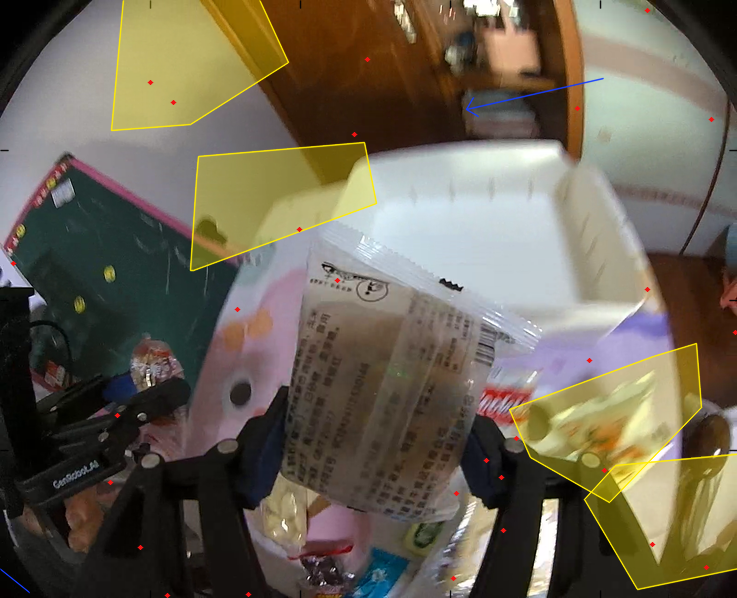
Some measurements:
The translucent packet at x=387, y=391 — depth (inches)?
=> roughly 3.4 in
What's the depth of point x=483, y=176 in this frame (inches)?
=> roughly 13.1 in
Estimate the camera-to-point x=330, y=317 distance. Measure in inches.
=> roughly 3.8 in
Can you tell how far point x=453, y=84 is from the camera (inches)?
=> roughly 36.7 in
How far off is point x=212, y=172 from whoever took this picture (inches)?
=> roughly 35.2 in
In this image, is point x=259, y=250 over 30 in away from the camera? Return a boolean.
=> false
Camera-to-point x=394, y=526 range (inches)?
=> roughly 8.3 in
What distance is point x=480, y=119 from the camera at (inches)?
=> roughly 31.5 in
